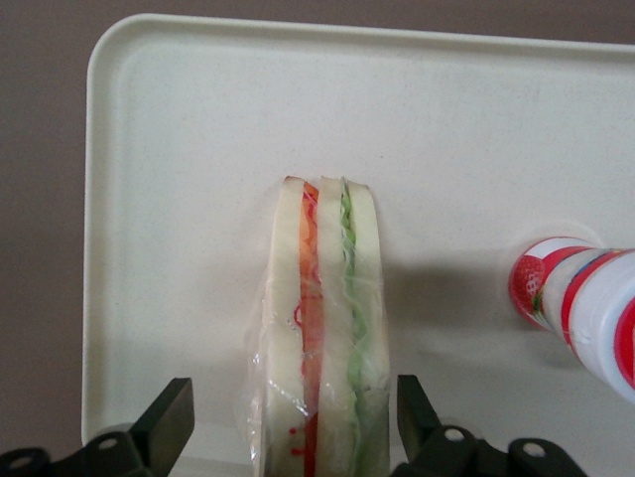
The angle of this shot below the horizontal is 81°.
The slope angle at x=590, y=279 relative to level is 90°.
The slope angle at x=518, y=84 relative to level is 2°.
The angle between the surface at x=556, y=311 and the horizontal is 85°.
